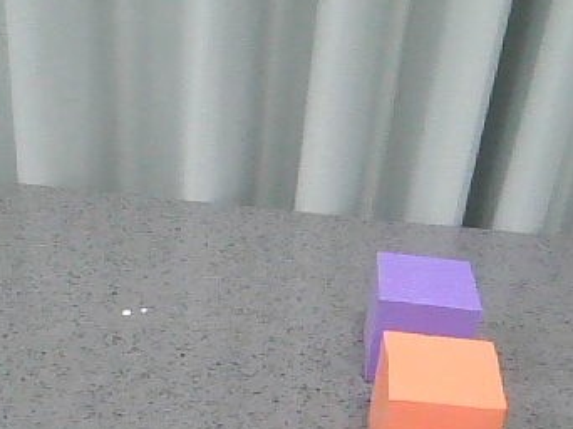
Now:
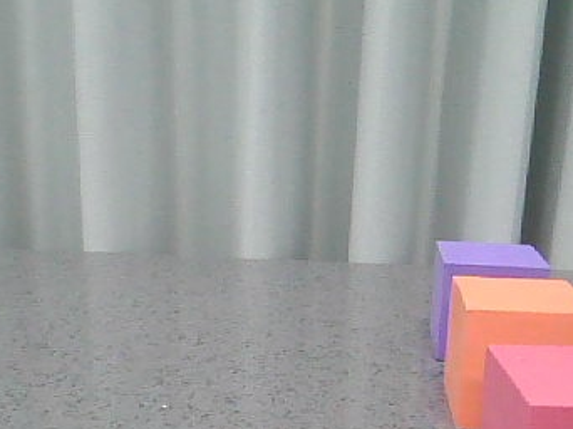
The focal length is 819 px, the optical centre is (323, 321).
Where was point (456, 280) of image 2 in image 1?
[386, 337]
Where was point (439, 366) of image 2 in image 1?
[368, 391]
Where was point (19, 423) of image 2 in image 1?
out of view
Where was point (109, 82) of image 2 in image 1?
[41, 12]
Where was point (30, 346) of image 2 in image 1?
out of view
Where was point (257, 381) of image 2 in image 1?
[190, 414]
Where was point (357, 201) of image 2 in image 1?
[306, 153]
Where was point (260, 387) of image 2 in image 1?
[192, 425]
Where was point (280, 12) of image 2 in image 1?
out of view
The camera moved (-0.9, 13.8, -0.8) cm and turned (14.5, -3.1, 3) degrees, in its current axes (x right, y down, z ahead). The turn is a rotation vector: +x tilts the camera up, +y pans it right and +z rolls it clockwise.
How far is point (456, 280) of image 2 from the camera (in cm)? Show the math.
Same point in image 1: (386, 337)
Lens distortion: small
Corrected for the turn = (386, 337) rotated by (-14.5, 3.1, -3) degrees = (441, 546)
Shift in y = 546 - 280 = 266 px
Pixels from centre = 546 - 321 = 225 px
Depth = (focal length * move down - pixels from centre * move ahead) / shift = (819 * 13.8 - 225 * (-0.8)) / 266 = (11302.2 - (-180)) / 266 = 11482.2 / 266 = 43.2 cm
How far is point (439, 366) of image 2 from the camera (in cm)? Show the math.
Same point in image 1: (368, 391)
Lens distortion: small
Corrected for the turn = (368, 391) rotated by (-14.5, 3.1, -3) degrees = (426, 606)
Shift in y = 606 - 366 = 240 px
Pixels from centre = 606 - 321 = 285 px
Depth = (focal length * move down - pixels from centre * move ahead) / shift = (819 * 13.8 - 285 * (-0.8)) / 240 = (11302.2 - (-228)) / 240 = 11530.2 / 240 = 48.0 cm
